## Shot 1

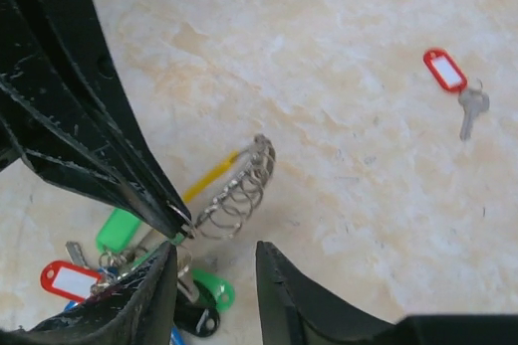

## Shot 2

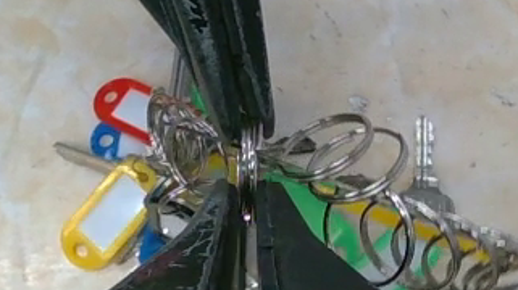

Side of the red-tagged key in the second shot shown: left.
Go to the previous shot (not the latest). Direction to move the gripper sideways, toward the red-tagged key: right.
